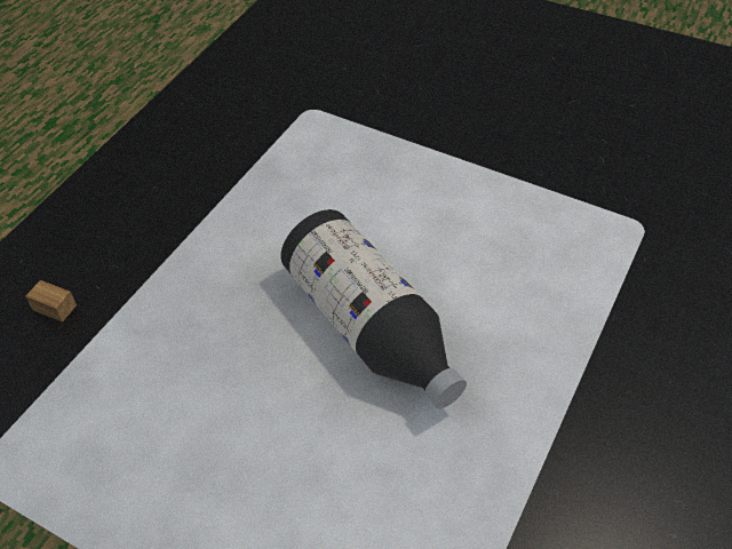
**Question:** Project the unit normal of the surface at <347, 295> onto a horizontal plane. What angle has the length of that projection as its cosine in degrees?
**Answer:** Approx. 50 deg.

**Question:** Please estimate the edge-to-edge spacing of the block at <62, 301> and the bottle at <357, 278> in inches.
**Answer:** Approx. 7.2 inches.

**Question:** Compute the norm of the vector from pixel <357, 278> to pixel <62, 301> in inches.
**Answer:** Approx. 10.1 inches.

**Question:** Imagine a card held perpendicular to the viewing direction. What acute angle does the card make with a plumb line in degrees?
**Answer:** Approx. 50 deg.

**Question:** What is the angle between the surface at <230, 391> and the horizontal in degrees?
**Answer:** Approx. 0 deg.

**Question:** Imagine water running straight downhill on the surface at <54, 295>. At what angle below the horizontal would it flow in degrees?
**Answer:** Approx. 1 deg.

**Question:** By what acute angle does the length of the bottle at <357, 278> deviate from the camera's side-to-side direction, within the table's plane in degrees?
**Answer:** Approx. 55 deg.

